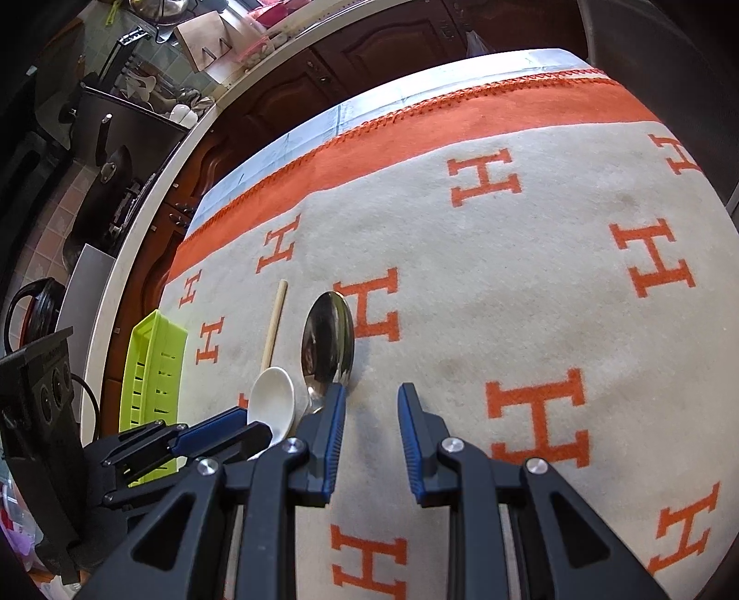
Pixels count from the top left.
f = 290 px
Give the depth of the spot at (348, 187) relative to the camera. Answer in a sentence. The depth of the spot at (348, 187) is 21.2 centimetres.
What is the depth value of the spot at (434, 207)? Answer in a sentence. From where the picture was taken, the spot at (434, 207) is about 16.5 centimetres away.
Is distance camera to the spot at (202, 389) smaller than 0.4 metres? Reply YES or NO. YES.
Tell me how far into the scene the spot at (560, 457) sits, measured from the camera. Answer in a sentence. The spot at (560, 457) appears at a camera distance of 8.9 centimetres.
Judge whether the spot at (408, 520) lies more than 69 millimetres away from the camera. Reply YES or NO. YES.
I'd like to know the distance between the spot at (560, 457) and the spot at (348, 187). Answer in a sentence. The distance separating the spot at (560, 457) and the spot at (348, 187) is roughly 22.9 centimetres.
